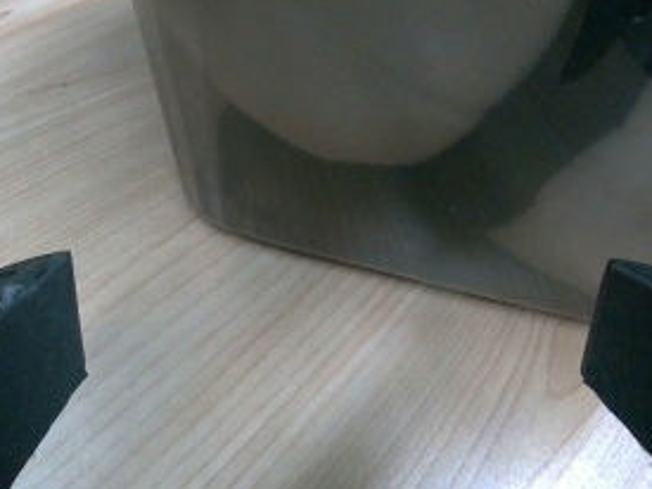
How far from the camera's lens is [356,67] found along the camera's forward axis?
10.5 cm

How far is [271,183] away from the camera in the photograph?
158 mm

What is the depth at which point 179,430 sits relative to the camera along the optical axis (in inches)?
5.57

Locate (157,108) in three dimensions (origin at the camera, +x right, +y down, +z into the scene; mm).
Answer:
(-72, -58, 214)

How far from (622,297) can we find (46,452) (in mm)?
141

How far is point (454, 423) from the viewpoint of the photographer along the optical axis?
156 millimetres

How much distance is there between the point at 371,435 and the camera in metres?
0.150

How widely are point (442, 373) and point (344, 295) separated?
4.0 cm

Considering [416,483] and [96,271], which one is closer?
[416,483]

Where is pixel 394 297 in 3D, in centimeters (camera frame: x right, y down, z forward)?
(2.3, 1.8, 17.8)

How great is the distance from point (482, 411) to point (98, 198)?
0.149 meters

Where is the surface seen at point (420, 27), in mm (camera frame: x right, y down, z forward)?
(17, -39, 95)

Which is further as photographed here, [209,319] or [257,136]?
[209,319]

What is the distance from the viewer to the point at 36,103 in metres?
0.206

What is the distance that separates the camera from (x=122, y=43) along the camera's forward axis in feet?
0.771

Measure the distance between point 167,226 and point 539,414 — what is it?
136mm

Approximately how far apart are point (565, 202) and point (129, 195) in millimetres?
143

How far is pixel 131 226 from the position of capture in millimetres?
178

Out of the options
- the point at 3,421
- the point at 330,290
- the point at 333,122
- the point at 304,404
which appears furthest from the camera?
the point at 330,290

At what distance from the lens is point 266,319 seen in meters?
0.166

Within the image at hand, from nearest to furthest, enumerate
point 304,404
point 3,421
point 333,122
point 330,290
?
point 3,421 < point 333,122 < point 304,404 < point 330,290

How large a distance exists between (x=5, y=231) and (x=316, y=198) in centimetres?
10.9
